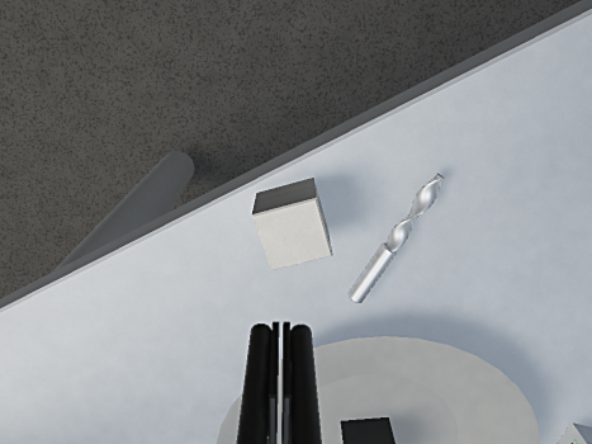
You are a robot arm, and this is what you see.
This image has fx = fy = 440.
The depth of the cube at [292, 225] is 22.5 cm.
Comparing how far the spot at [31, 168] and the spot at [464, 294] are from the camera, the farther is the spot at [31, 168].
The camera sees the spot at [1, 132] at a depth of 115.9 cm.
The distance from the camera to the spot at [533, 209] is 26.0 cm.
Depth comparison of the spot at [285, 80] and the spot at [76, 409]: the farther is the spot at [285, 80].
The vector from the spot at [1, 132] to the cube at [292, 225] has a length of 124.7 cm.
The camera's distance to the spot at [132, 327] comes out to 29.2 cm.
